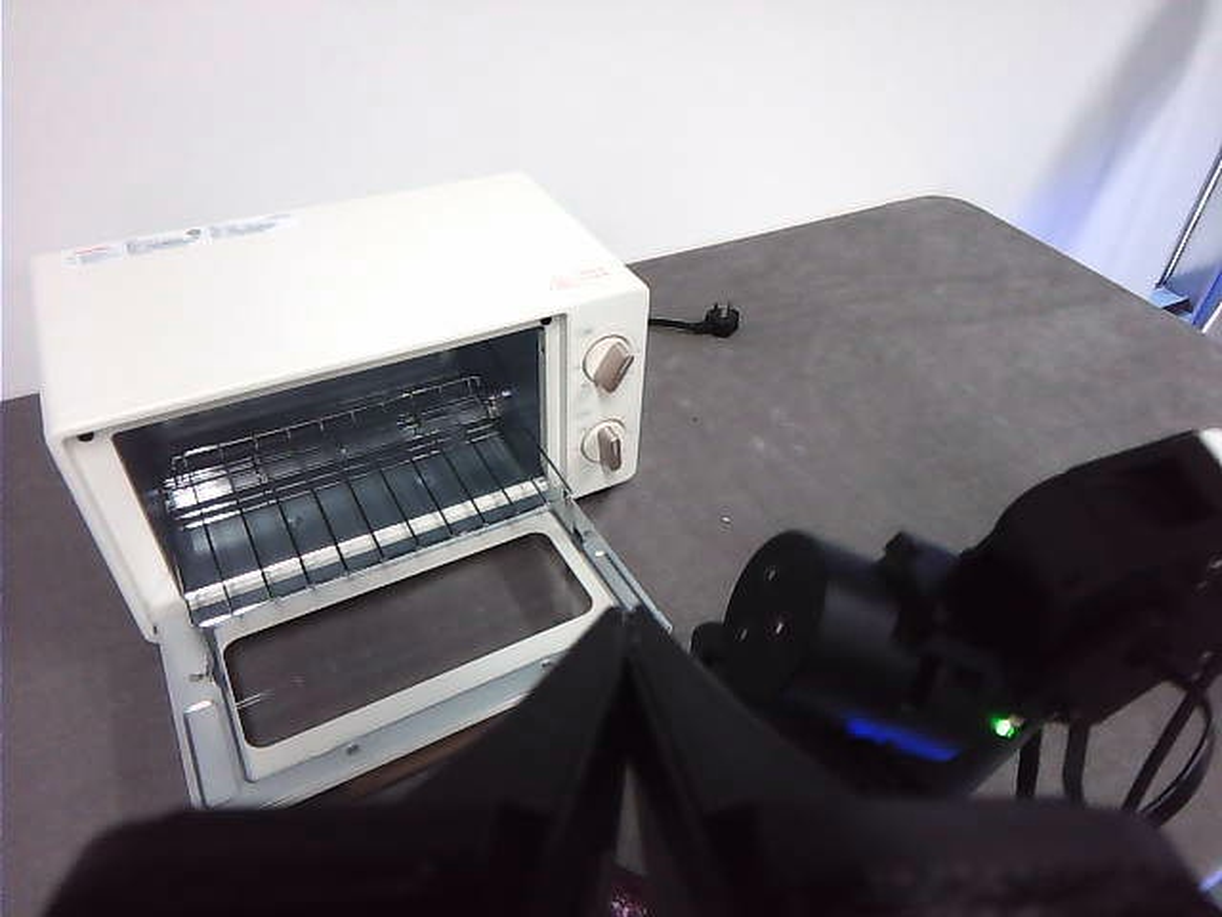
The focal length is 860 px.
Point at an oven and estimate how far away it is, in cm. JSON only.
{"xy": [333, 421], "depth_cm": 70.2}
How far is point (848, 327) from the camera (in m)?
0.937
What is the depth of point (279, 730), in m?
0.548
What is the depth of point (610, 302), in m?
0.569
